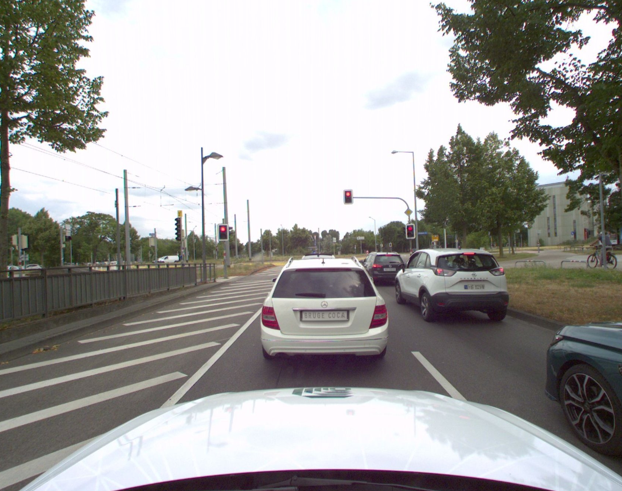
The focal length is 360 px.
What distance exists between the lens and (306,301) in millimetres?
4378

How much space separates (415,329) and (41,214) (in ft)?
279

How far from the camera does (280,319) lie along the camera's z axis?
175 inches

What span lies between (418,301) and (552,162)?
15.2 ft

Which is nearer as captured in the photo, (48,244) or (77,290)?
(77,290)

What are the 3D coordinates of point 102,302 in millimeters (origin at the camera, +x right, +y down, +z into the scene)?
(-5253, 1428, 9097)

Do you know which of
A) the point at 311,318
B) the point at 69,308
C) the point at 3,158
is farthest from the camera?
the point at 69,308

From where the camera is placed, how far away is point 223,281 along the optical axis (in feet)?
64.3

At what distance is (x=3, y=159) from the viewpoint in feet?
22.1

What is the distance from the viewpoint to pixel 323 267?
471 centimetres

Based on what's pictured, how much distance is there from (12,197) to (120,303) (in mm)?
3418

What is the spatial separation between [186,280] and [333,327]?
1133 centimetres

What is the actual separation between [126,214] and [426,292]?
28899 mm

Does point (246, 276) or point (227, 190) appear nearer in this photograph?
point (246, 276)

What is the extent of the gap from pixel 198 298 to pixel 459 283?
8540mm

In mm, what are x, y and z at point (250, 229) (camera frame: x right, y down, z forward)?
(-8548, -2193, 50934)

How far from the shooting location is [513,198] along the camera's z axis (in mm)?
35095

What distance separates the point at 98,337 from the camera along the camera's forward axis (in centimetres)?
665

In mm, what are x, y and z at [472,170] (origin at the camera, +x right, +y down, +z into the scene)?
(14041, -6434, 31090)

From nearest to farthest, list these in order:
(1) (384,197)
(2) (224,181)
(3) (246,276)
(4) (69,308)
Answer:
(4) (69,308) → (3) (246,276) → (1) (384,197) → (2) (224,181)

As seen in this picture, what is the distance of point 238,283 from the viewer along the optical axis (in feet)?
59.9

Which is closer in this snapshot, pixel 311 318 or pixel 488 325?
pixel 311 318

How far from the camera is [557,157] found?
27.2 ft
